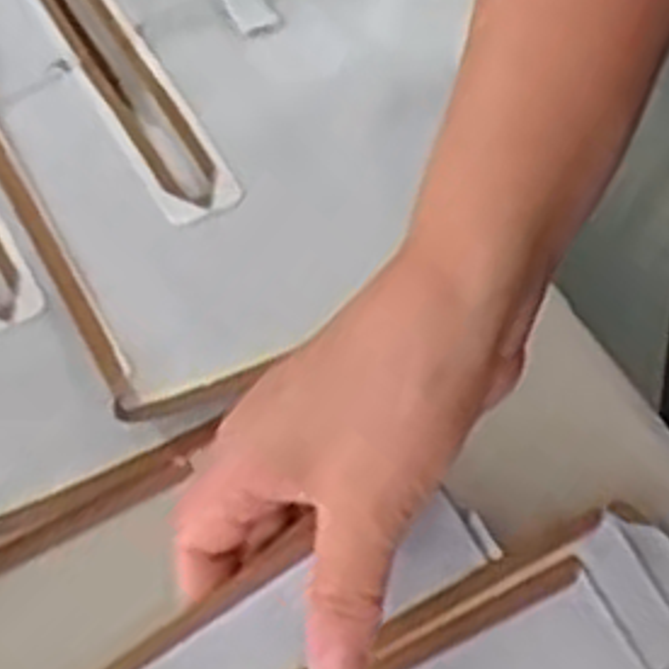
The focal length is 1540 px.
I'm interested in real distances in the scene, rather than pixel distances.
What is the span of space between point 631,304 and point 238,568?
0.942ft

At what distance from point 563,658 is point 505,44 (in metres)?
0.192

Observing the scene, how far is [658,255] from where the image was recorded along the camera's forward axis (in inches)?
27.84

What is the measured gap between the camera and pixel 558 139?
1.406 feet

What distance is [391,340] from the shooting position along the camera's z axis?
43.2cm

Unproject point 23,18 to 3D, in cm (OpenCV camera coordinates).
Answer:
(-13.5, -13.7, 65.3)

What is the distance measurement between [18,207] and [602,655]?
0.910ft

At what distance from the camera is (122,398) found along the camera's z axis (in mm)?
539

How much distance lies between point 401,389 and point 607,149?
91mm

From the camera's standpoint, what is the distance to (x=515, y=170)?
427 mm

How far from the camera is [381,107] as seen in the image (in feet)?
2.064

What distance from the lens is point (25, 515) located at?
53.4 cm

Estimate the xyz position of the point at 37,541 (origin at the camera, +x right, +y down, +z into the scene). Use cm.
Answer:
(-10.1, 7.0, 53.2)

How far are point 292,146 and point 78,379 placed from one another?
0.132m

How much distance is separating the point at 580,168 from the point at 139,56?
259mm

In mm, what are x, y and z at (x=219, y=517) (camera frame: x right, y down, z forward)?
(-35, 54, 467)

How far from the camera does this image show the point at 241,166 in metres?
0.605

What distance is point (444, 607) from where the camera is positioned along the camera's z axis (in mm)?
493
